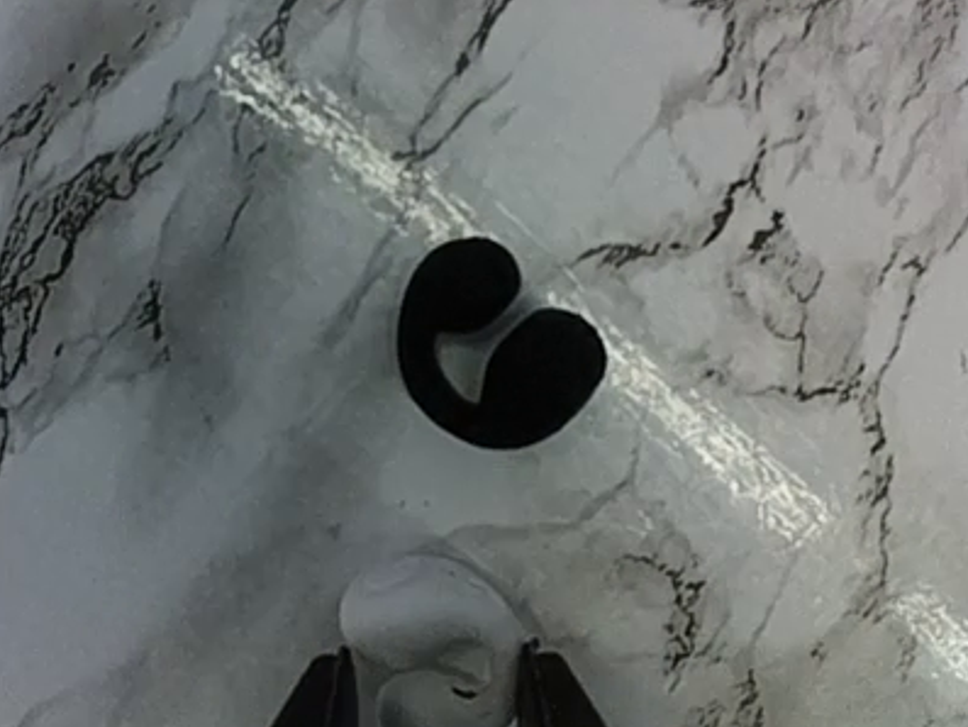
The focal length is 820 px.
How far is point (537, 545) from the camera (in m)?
0.104
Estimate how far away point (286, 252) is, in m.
0.109
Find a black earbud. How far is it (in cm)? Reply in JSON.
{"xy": [547, 367], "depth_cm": 9.7}
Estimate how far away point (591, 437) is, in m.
0.105
